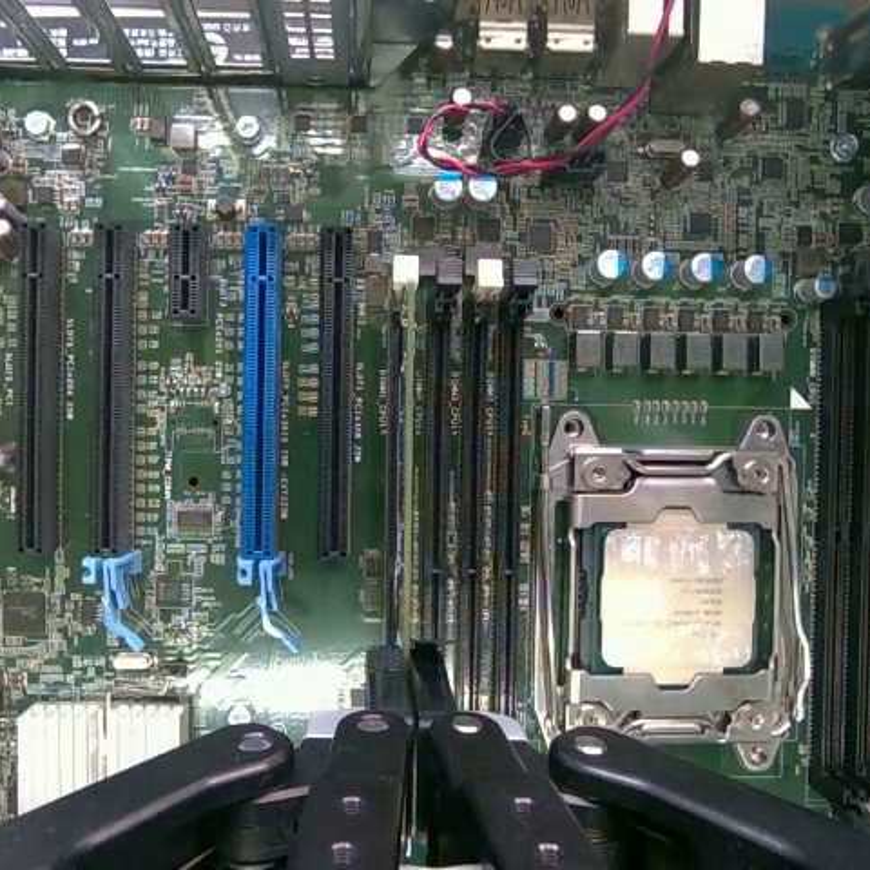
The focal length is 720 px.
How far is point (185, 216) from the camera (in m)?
0.201
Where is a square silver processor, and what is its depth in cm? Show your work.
Pixel: (678, 609)
Edges: (677, 510), (677, 684)
Span in the image = 684 - 510 = 174 px
Real span ≈ 4.9 cm
Depth = focal length × real span / span in the image = 720 × 4.9 / 174 = 20.3 cm
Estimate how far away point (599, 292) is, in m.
0.204
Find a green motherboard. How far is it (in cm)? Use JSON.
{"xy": [211, 637], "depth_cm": 20.2}
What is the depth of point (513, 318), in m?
0.199
